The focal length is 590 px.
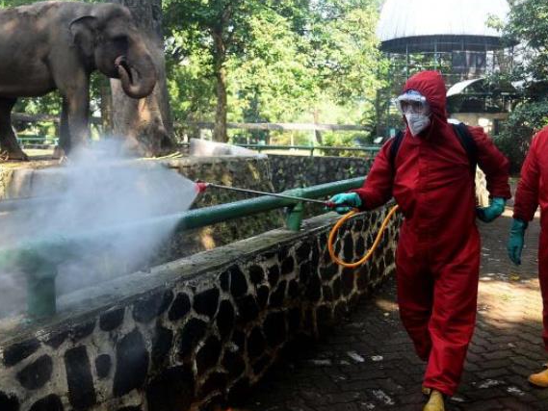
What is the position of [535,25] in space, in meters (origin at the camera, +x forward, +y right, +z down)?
(17.48, 7.72, -5.31)

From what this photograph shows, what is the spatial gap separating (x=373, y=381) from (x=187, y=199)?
2609 millimetres

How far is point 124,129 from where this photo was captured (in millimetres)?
7530

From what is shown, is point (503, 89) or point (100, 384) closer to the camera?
point (100, 384)

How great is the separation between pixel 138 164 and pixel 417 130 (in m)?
3.43

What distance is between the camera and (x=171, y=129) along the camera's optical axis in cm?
838

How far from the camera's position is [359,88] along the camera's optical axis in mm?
19161

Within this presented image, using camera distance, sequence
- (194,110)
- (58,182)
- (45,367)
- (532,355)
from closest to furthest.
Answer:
(45,367) → (532,355) → (58,182) → (194,110)

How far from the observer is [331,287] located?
4.43 metres

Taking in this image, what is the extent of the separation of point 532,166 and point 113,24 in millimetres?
3901

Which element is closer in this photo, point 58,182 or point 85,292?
point 85,292

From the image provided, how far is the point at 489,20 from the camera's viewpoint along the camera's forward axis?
1963cm

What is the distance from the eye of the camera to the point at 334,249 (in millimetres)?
4559

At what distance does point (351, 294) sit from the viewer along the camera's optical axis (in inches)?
189

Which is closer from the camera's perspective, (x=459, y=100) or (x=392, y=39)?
(x=459, y=100)

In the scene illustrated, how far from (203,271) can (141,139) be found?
15.2 ft

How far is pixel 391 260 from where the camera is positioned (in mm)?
6056

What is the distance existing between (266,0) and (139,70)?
11378mm

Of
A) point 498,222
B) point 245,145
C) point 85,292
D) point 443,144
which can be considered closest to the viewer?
point 85,292

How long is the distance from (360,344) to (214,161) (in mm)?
3276

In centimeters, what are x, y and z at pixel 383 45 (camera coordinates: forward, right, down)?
(3169, 585, -851)

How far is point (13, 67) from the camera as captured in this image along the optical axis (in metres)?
5.52

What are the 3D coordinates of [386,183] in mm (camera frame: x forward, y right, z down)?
(3415, 649, -127)
